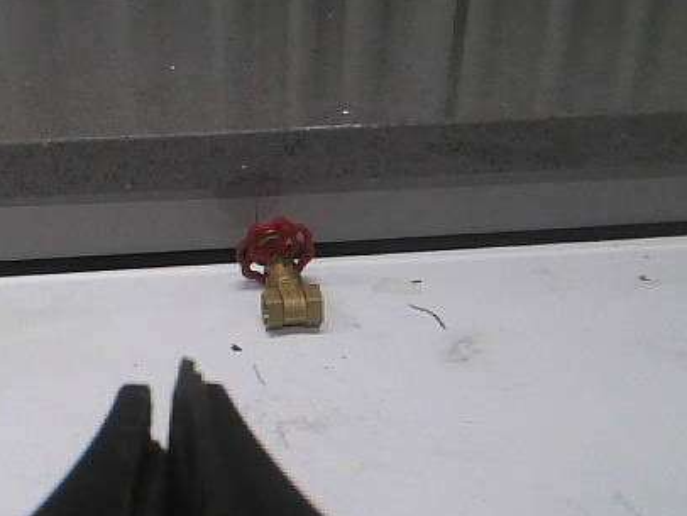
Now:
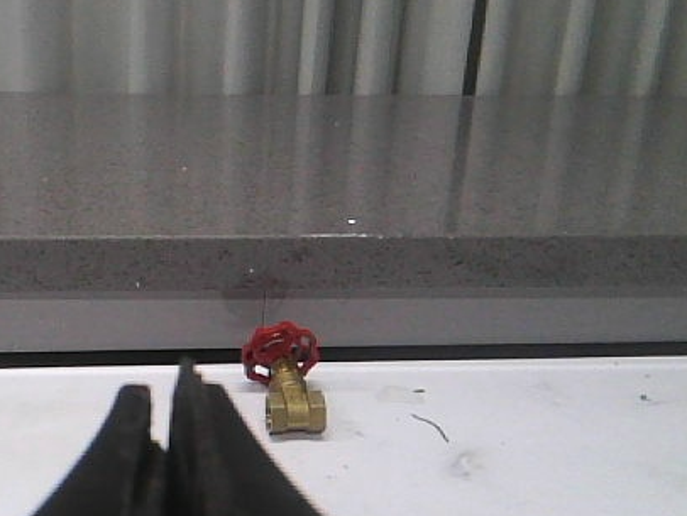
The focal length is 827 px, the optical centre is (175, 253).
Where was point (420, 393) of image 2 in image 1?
[417, 283]
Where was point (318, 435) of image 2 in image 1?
[316, 328]
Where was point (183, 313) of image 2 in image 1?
[176, 214]
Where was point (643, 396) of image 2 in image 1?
[642, 277]
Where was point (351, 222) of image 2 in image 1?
[345, 113]
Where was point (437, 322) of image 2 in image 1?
[434, 212]
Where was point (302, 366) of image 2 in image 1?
[297, 262]
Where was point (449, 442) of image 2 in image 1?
[446, 329]
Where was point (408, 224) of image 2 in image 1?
[404, 112]
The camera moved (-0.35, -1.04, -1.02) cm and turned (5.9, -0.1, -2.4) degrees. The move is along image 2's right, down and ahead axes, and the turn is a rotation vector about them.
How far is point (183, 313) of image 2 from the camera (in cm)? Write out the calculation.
In image 1: (176, 214)
Lens distortion: small
Without the rotation = (176, 214) rotated by (-5.9, 0.1, 2.4) degrees = (177, 299)
Shift in y = 299 - 313 = -14 px
Pixels from centre = 299 - 253 = 46 px
Depth = (focal length × move down - pixels from centre × move ahead) / shift = (827 × (-1.04) - 46 × (-1.02)) / (-14) = (-860.08 - (-46.92)) / (-14) = -813.16 / (-14) = 58.1 cm
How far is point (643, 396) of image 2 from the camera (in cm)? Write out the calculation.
In image 1: (642, 277)
Lens distortion: small
Without the rotation = (642, 277) rotated by (-5.9, 0.1, 2.4) degrees = (645, 383)
Shift in y = 383 - 396 = -13 px
Pixels from centre = 383 - 253 = 130 px
Depth = (focal length × move down - pixels from centre × move ahead) / shift = (827 × (-1.04) - 130 × (-1.02)) / (-13) = (-860.08 - (-132.6)) / (-13) = -727.48 / (-13) = 56.0 cm
